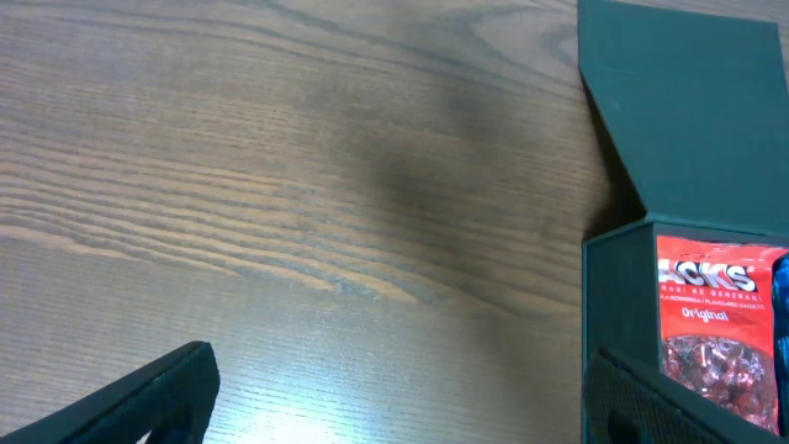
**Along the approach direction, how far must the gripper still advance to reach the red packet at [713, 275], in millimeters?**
176 mm.

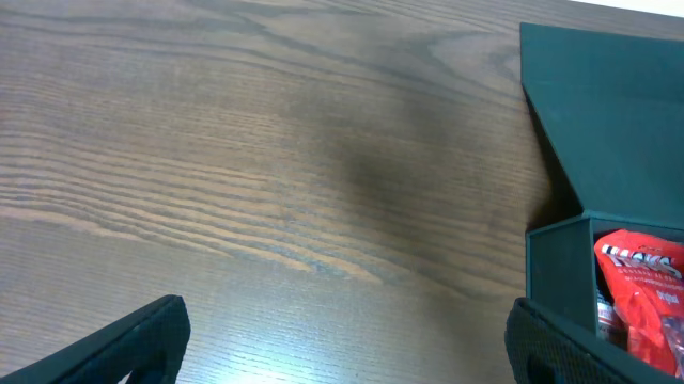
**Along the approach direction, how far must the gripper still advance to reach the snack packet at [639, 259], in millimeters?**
150 mm.

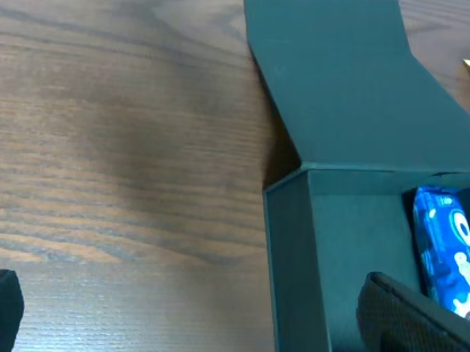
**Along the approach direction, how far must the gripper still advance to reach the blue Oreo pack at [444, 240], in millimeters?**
184 mm.

